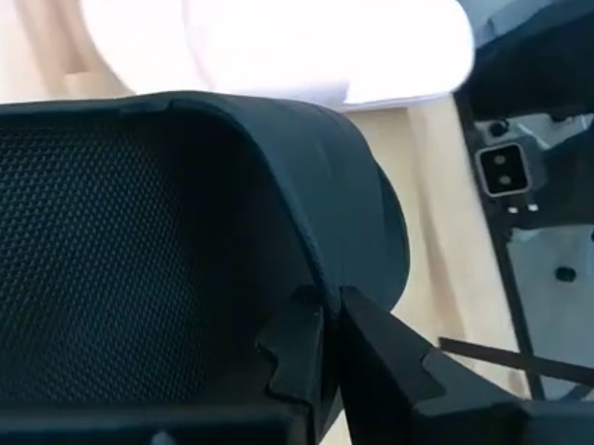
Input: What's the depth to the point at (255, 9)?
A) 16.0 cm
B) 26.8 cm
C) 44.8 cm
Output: B
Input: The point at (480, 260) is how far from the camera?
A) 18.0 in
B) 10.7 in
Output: A
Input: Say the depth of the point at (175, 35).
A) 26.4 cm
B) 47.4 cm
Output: A
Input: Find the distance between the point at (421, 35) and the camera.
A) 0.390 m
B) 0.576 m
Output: A
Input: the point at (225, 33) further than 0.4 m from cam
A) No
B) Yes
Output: A
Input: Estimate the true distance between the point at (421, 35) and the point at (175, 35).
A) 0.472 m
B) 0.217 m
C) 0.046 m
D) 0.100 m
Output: B
